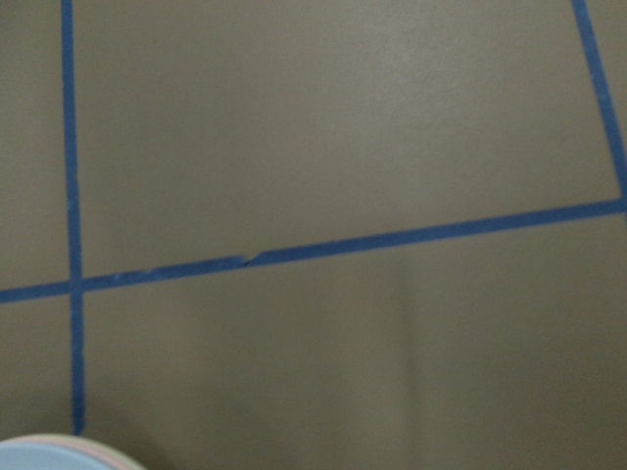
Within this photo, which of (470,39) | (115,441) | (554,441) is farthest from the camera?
(470,39)

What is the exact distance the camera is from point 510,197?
316mm

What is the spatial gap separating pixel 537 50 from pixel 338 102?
15.1 centimetres

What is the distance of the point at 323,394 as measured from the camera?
0.30 meters

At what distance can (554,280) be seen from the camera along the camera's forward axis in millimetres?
304

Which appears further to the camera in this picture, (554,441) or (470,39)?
(470,39)

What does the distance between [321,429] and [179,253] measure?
0.520 ft

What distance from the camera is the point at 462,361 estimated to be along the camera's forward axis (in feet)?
0.98

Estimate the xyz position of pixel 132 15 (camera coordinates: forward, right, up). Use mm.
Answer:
(375, -151, 181)

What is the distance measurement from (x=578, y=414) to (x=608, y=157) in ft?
0.57

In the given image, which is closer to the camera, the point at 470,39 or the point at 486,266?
the point at 486,266

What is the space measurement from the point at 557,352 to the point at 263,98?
0.902 ft

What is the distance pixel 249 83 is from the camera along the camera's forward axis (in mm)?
353

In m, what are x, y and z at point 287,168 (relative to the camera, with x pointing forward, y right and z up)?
(0.337, -0.020, 0.048)

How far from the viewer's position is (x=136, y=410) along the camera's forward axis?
314 millimetres

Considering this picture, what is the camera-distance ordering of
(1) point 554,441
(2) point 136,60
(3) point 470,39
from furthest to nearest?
(2) point 136,60 > (3) point 470,39 > (1) point 554,441

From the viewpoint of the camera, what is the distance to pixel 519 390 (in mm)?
294

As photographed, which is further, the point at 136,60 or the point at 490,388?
the point at 136,60

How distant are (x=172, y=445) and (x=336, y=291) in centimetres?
15.2

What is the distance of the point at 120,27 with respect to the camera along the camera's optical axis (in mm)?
374

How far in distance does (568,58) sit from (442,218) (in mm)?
152

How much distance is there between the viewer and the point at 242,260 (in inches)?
12.85

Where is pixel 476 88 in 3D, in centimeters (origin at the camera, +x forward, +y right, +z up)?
(33.3, 11.9, 10.7)
